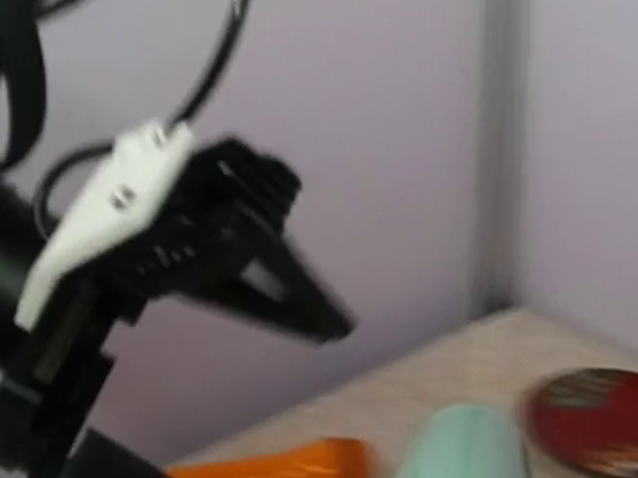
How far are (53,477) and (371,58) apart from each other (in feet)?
1.842

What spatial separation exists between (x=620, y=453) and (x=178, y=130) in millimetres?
557

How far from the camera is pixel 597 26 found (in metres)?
0.784

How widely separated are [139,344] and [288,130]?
208 millimetres

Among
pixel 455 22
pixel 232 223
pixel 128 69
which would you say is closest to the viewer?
pixel 232 223

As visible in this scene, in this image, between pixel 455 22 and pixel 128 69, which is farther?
pixel 455 22

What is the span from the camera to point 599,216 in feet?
2.748

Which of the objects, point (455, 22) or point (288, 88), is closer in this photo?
point (288, 88)

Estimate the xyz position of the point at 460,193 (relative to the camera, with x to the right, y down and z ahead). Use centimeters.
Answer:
(14.0, -4.6, 90.1)

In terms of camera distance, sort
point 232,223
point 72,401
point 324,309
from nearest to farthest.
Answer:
point 232,223
point 72,401
point 324,309

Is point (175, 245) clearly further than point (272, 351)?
No

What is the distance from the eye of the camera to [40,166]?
24.30 inches

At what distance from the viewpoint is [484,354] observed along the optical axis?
2.791 ft

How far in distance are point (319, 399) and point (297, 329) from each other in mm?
510

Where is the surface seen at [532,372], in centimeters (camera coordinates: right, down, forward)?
(19.6, 12.2, 81.9)

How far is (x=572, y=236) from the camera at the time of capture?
34.28 inches

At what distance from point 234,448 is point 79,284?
0.483 meters

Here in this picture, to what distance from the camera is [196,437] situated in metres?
0.773

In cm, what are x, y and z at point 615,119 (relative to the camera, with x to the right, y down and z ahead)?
(26.5, -10.9, 79.5)

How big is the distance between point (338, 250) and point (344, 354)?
10.8 centimetres

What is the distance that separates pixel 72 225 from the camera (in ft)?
0.811

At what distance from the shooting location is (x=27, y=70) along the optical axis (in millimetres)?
282

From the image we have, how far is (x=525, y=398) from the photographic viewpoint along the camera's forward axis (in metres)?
0.780
